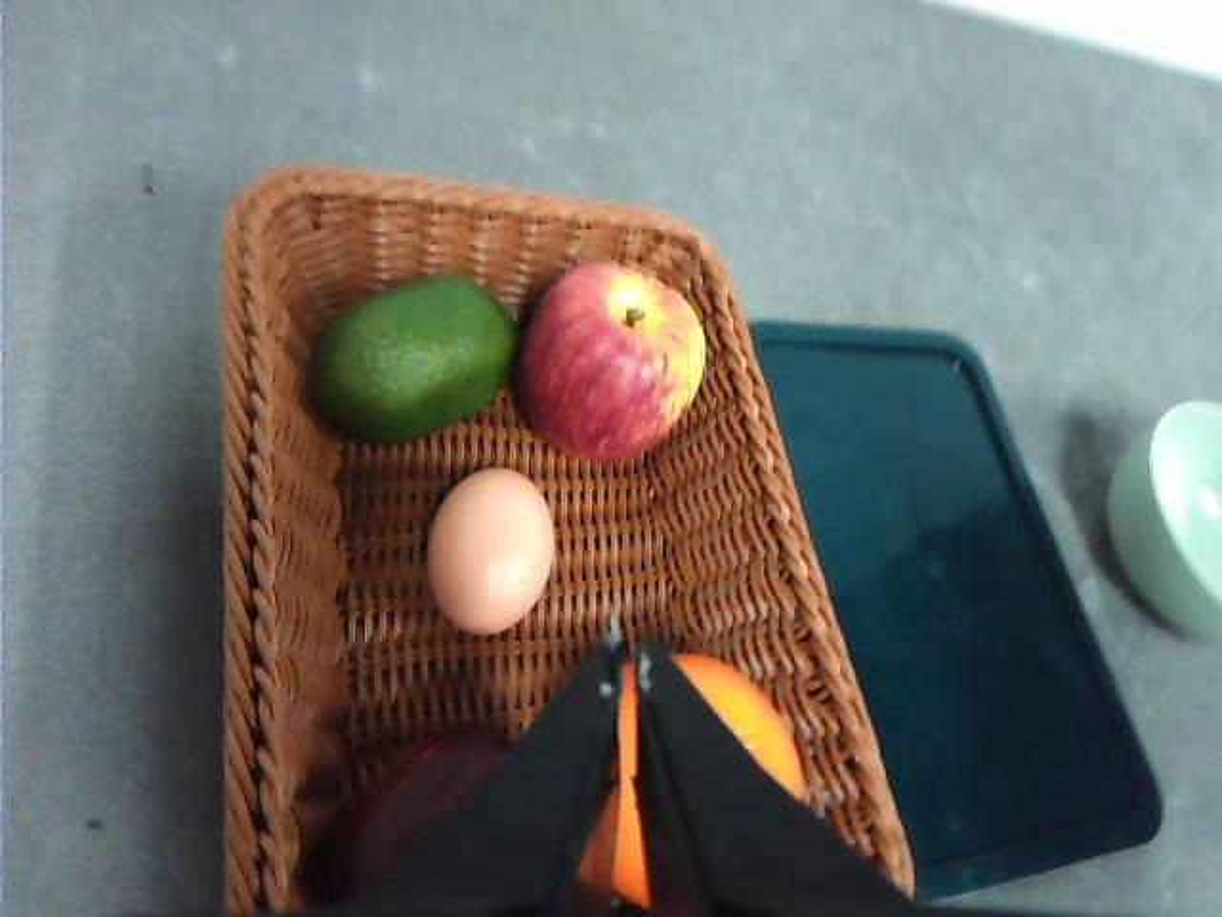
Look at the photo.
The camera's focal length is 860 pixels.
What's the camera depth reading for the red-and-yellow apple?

0.313 metres.

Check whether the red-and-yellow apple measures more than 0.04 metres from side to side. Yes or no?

Yes.

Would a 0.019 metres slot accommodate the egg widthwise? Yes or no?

No.

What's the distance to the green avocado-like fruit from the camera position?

0.301 metres.

